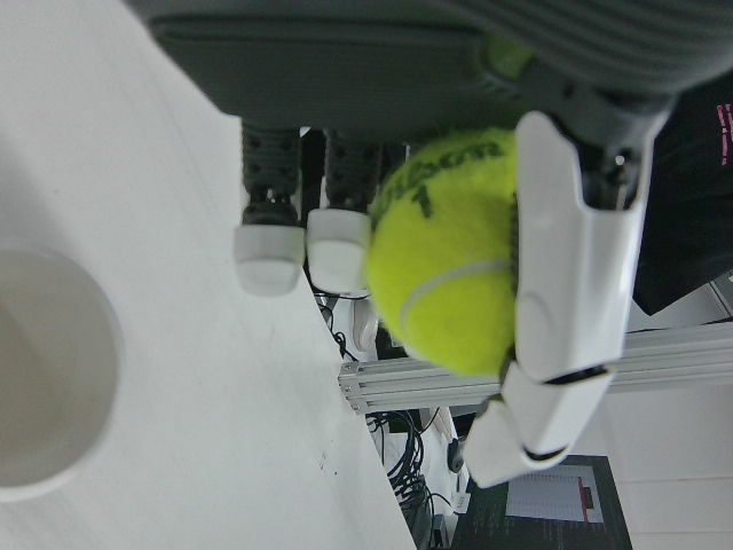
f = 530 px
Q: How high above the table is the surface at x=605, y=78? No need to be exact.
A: 29 cm
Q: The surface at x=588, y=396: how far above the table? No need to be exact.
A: 28 cm
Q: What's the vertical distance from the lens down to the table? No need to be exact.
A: 28 cm
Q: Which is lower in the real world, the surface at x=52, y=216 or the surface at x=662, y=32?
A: The surface at x=52, y=216
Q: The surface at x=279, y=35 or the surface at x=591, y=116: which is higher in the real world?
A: The surface at x=591, y=116
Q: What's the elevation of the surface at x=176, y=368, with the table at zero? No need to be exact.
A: 0 cm
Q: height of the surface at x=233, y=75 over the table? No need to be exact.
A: 23 cm
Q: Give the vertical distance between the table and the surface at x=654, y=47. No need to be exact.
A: 29 cm
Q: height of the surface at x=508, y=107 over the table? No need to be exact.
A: 27 cm
